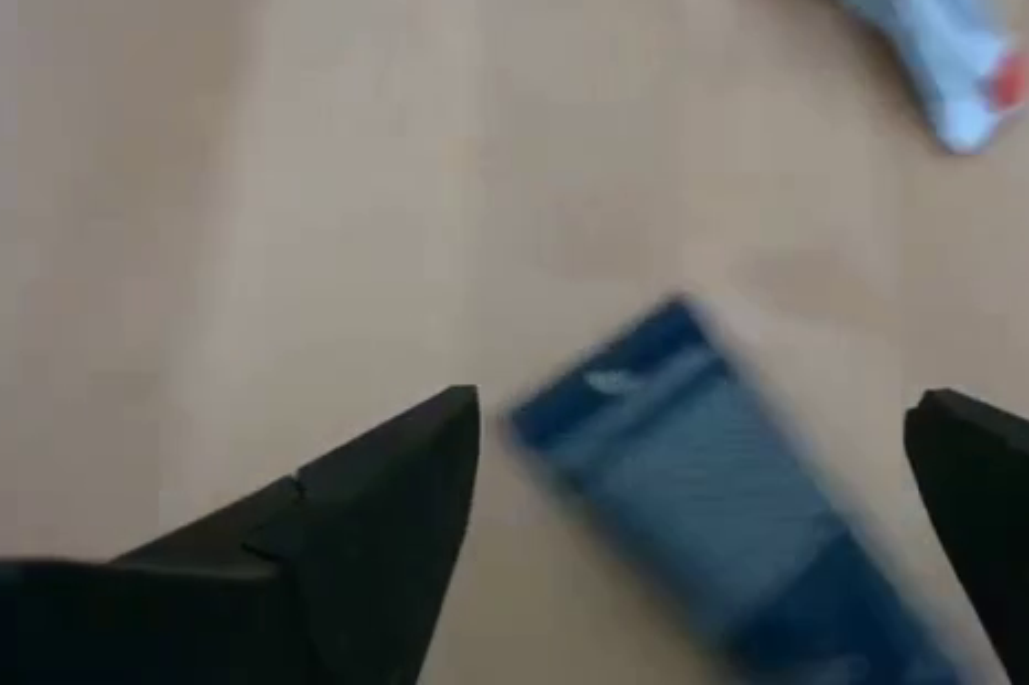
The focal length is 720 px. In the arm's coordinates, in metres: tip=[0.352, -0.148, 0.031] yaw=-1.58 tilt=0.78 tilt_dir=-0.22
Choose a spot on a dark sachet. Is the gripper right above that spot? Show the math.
Dark sachet: pixel (685, 473)
Going straight down, the gripper lands at: (643, 452)
Gap right in the picture ≈ 0.008 m
Gap up in the picture ≈ -0.004 m
Picture right, in the arm's axes = (cos(yaw), sin(yaw)) = (cos(-1.58), sin(-1.58)) = (-0.009, -1.000)
Picture up, in the arm's axes = (-sin(yaw), cos(yaw)) = (1.000, -0.009)
Move = gap right × picture right + gap up × picture up = 0.008 × (-0.009, -1.000) + (-0.004) × (1.000, -0.009) = (-0.004, -0.008) m
Goal = tip + move = (0.352, -0.148) + (-0.004, -0.008) = (0.348, -0.156) m
Distance to move = √((-0.004)² + (-0.008)²) = 0.009 m
Lined up (within 0.02 m)? 0.009 < 0.02, so yes
